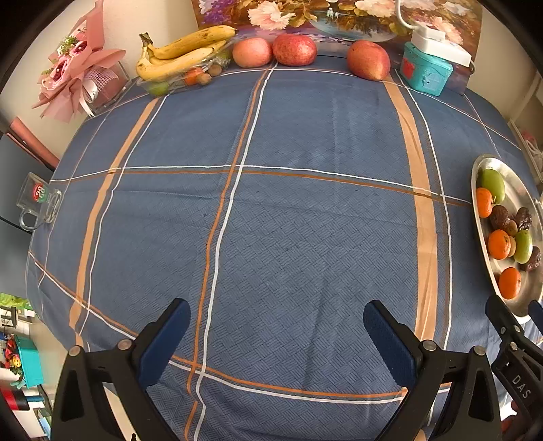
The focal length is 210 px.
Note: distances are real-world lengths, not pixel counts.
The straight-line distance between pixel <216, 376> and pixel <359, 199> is 0.219 meters.
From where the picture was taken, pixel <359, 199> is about 0.194 meters away.
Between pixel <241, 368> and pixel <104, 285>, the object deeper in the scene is pixel <104, 285>.
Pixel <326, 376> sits 0.149 meters from the camera.
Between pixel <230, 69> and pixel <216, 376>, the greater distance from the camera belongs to pixel <230, 69>.
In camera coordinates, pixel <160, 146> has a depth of 0.253 meters.
